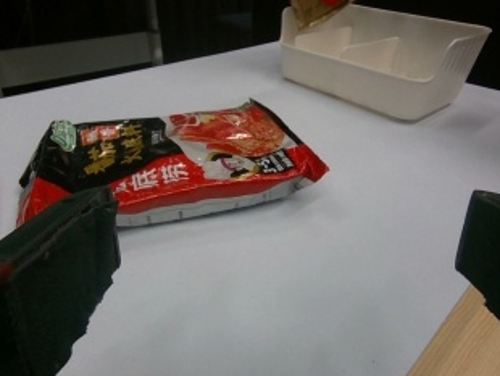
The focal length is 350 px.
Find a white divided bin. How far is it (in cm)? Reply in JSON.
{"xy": [386, 58], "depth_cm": 49.0}
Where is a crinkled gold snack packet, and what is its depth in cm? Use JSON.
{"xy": [315, 15], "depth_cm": 44.4}
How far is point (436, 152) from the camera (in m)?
0.35
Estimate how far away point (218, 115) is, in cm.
31.8
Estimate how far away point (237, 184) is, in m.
0.24
